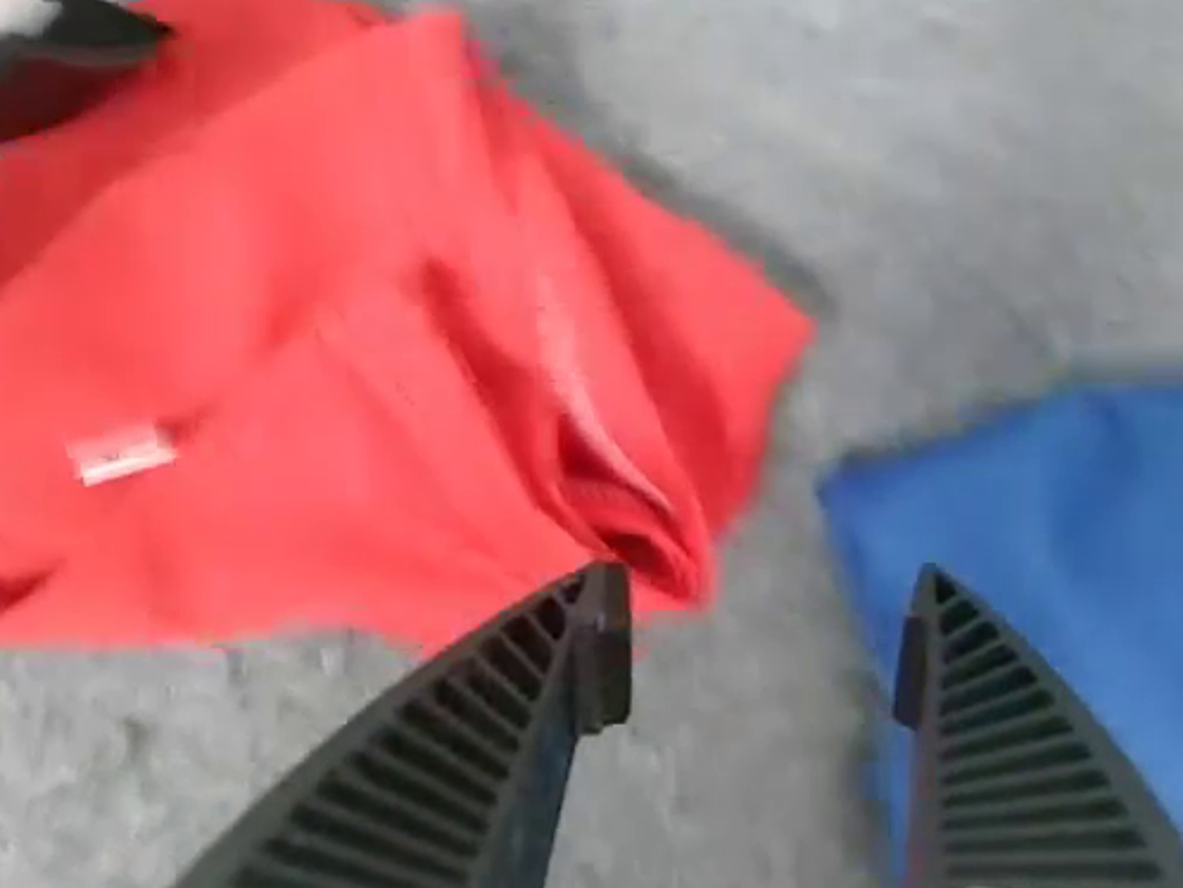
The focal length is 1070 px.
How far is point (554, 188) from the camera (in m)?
0.221
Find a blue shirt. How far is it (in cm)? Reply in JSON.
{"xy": [1162, 585], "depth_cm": 25.9}
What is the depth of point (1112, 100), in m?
0.280
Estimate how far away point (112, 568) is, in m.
0.227
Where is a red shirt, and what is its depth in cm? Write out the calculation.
Location: (333, 373)
Opposite edges: (370, 10), (370, 630)
Apparent size = 630 − 10 = 620 px
Real size ≈ 14.0 cm
Depth = focal length × real size ÷ apparent size = 1070 × 14.0 ÷ 620 = 24.2 cm
